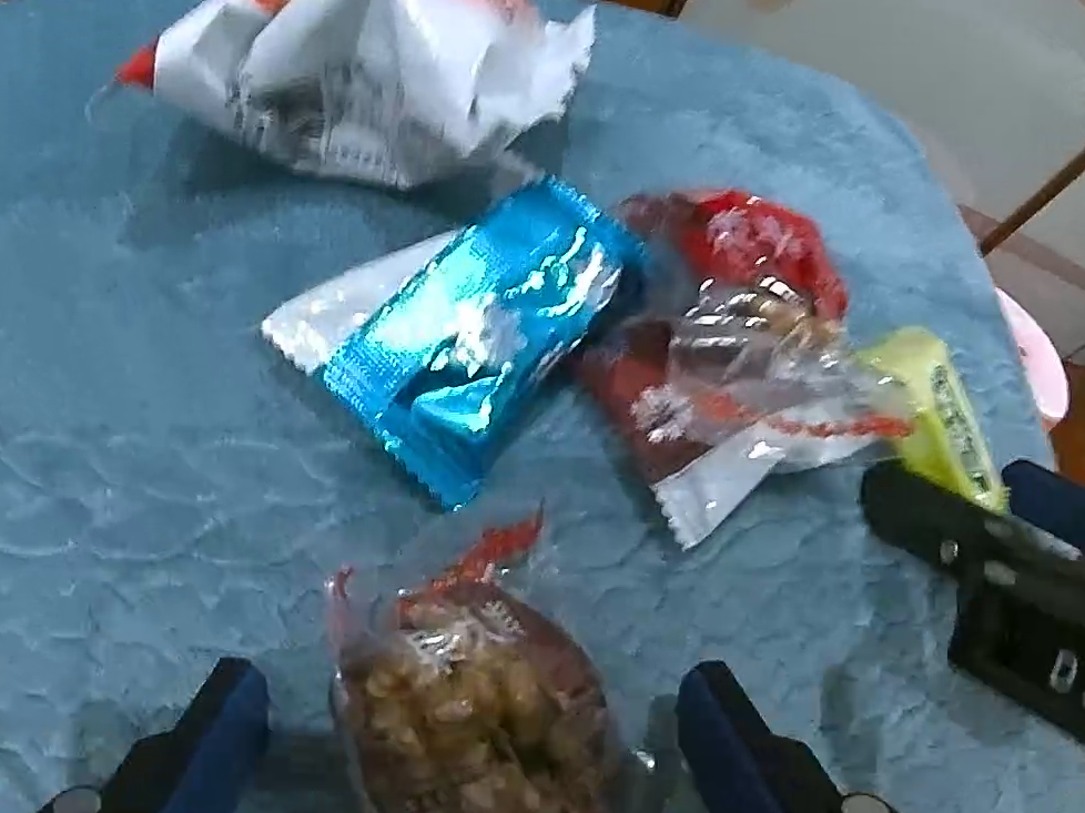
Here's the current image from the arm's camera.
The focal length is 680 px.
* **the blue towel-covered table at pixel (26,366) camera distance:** 5 in.
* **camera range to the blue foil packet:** 5 in.
